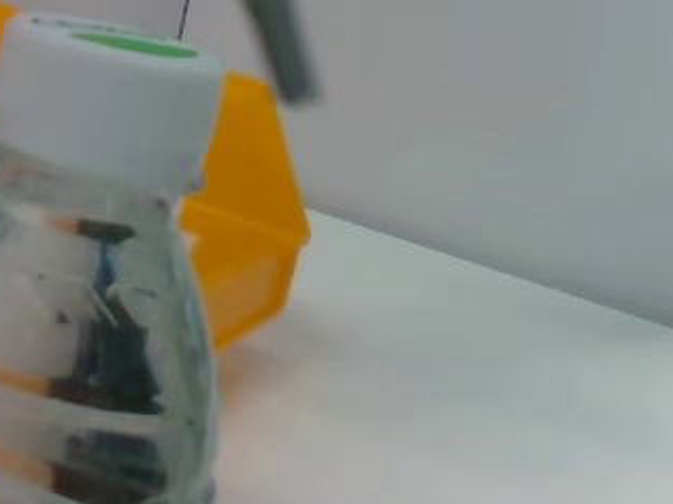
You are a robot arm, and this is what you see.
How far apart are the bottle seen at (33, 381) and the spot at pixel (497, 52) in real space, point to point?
Approximately 27.3 inches.
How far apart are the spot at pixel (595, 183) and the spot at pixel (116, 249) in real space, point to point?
Approximately 26.6 inches.
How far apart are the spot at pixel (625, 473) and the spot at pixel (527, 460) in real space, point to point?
Approximately 1.8 inches.
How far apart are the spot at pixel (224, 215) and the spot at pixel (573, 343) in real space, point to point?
Approximately 9.5 inches.
